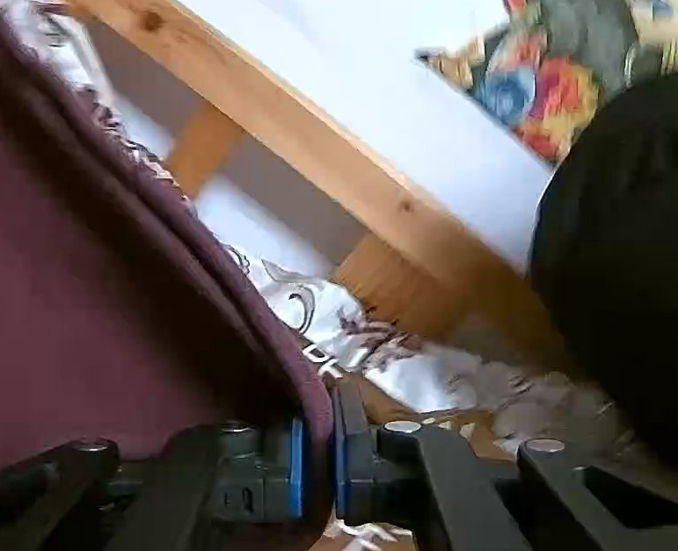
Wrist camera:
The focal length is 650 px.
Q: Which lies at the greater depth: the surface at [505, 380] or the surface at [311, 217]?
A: The surface at [311, 217].
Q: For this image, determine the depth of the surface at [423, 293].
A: Roughly 59.5 cm.
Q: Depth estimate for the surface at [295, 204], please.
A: Roughly 60.9 cm.
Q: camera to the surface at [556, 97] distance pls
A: Roughly 59.7 cm.
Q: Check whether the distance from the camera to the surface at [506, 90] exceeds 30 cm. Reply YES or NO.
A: YES.
